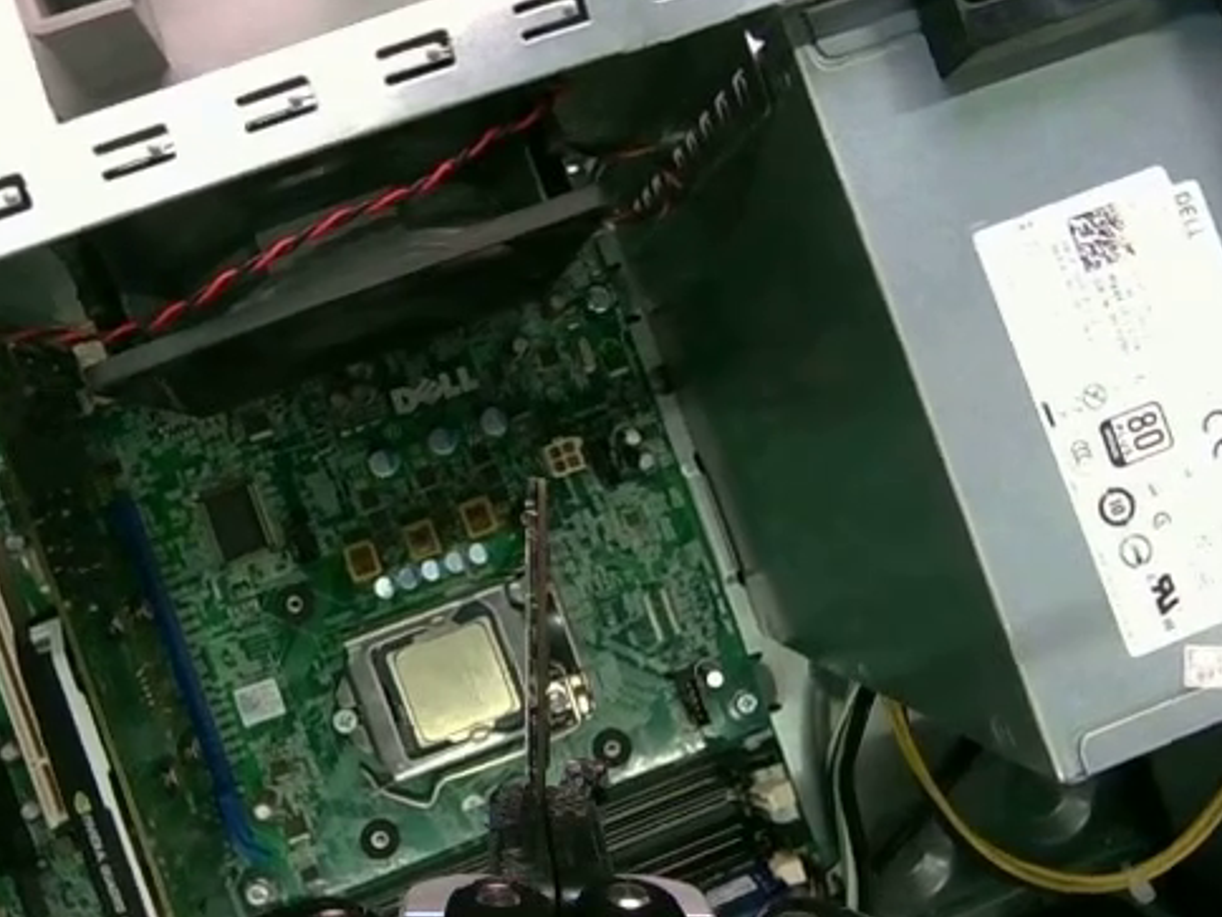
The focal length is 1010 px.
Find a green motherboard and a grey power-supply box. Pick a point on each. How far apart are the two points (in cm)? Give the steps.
Green motherboard: at (278, 584), depth ≈ 30.2 cm
Grey power-supply box: at (980, 359), depth ≈ 17.1 cm
Offset in the image plane ≈ 15.8 cm
Depth offset = 30.2 - 17.1 = 13.1 cm
Straight-line distance = √(offset in the image plane² + depth offset²) = √(15.8² + 13.1²) = 20.5 cm
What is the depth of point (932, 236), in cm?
17.1
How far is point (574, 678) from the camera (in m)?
0.303
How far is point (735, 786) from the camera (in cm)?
30.2
